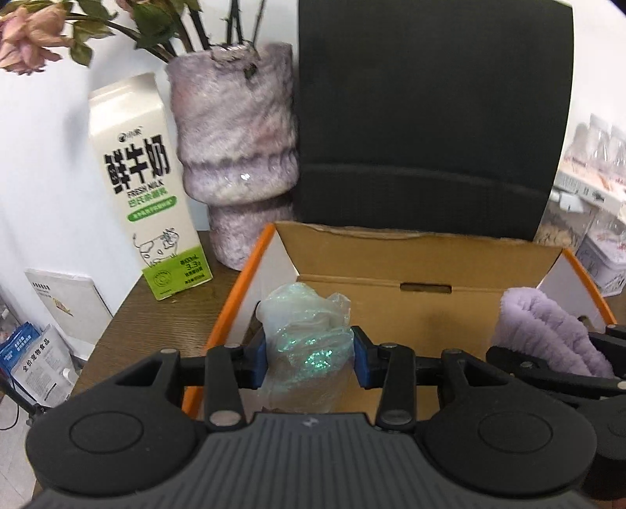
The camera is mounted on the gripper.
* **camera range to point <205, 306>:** 0.294 m
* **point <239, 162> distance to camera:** 0.243 m
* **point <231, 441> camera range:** 0.050 m
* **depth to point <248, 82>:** 0.203 m
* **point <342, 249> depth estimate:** 0.288 m
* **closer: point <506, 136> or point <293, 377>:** Point <293, 377>
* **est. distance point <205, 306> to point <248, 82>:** 0.223 m
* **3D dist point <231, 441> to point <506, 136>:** 0.284 m
